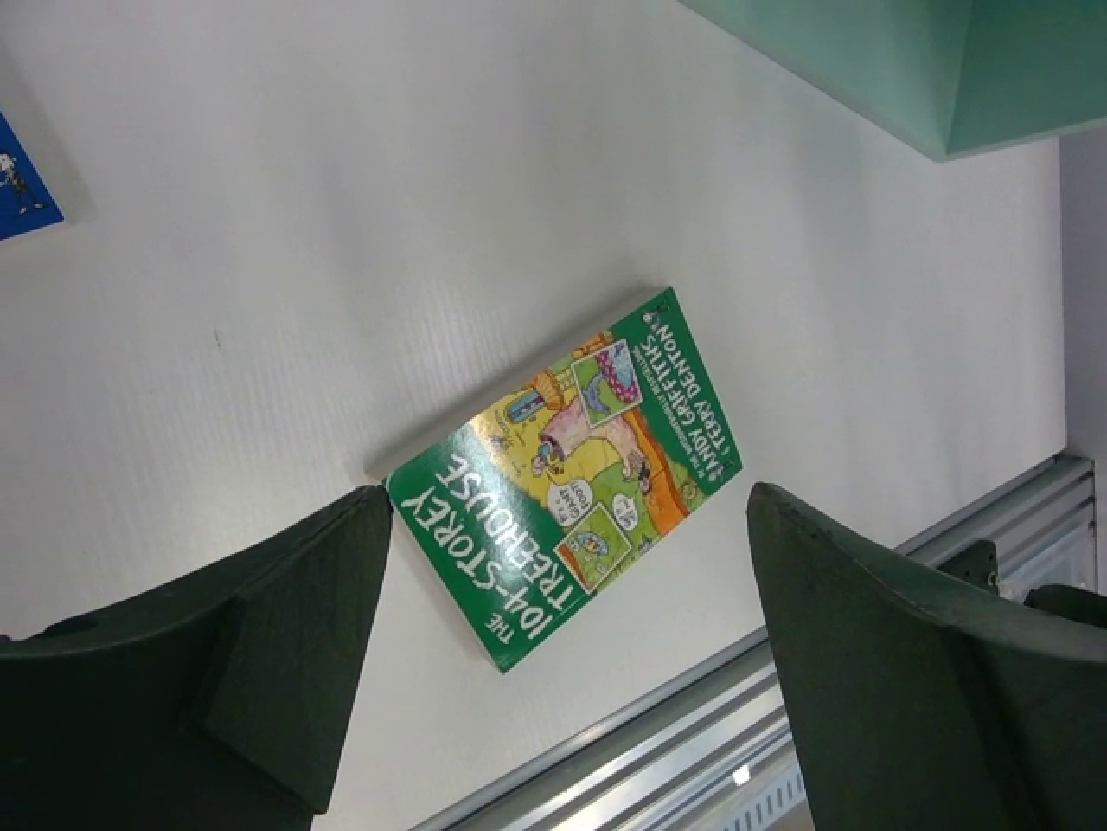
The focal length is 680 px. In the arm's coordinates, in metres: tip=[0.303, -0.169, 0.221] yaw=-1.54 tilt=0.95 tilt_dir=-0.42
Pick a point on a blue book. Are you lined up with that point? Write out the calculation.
Blue book: at (28, 208)
Where the gripper would land if it went straight down: (351, 439)
Offset right in the image ≈ -0.118 m
Offset up in the image ≈ 0.091 m
Image right, in the arm's axes = (cos(yaw), sin(yaw)) = (cos(-1.54), sin(-1.54)) = (0.031, -1.000)
Image up, in the arm's axes = (-sin(yaw), cos(yaw)) = (1.000, 0.031)
Move = offset right × image right + offset up × image up = -0.118 × (0.031, -1.000) + 0.091 × (1.000, 0.031) = (0.087, 0.121) m
Target = tip + move = (0.303, -0.169) + (0.087, 0.121) = (0.390, -0.048) m
Length of the move = √(0.087² + 0.121²) = 0.149 m
Lined up (within 0.02 m)? 0.149 ≥ 0.02, so no
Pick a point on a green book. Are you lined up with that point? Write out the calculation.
Green book: at (543, 497)
Where the gripper would land if it went straight down: (351, 439)
Offset right in the image ≈ 0.096 m
Offset up in the image ≈ -0.034 m
Image right, in the arm's axes = (cos(yaw), sin(yaw)) = (cos(-1.54), sin(-1.54)) = (0.031, -1.000)
Image up, in the arm's axes = (-sin(yaw), cos(yaw)) = (1.000, 0.031)
Move = offset right × image right + offset up × image up = 0.096 × (0.031, -1.000) + (-0.034) × (1.000, 0.031) = (-0.031, -0.097) m
Target = tip + move = (0.303, -0.169) + (-0.031, -0.097) = (0.272, -0.266) m
Length of the move = √((-0.031)² + (-0.097)²) = 0.102 m
Lined up (within 0.02 m)? 0.102 ≥ 0.02, so no
